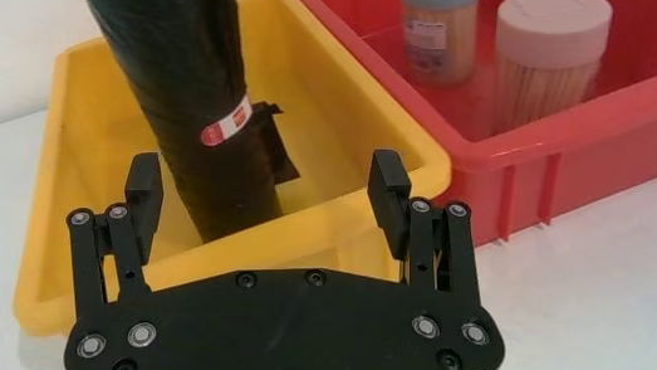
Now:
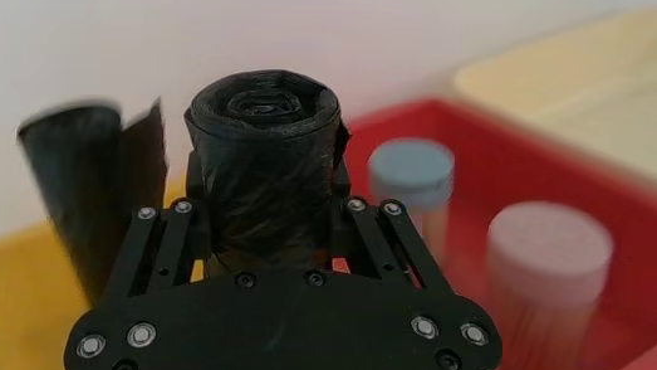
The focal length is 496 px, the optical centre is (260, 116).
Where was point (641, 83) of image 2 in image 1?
out of view
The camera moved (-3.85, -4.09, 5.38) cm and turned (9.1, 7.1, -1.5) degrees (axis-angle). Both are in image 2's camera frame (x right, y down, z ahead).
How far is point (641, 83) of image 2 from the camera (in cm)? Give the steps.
In image 1: out of view, so can't triangulate
Depth by eye ~ 51.7 cm
